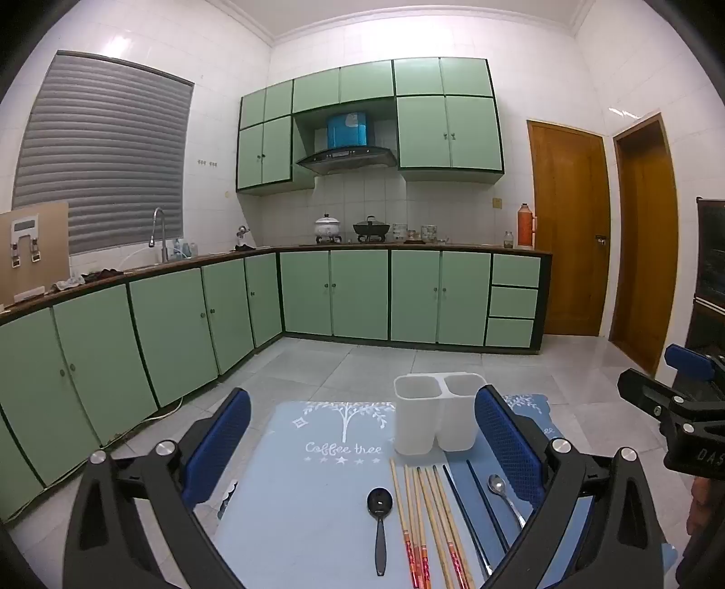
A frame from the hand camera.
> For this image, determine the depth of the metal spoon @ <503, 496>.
1.0 ft
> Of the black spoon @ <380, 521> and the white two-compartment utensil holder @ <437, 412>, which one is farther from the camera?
The white two-compartment utensil holder
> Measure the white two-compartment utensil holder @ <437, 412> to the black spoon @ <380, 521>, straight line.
0.6 ft
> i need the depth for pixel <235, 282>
5.7 ft
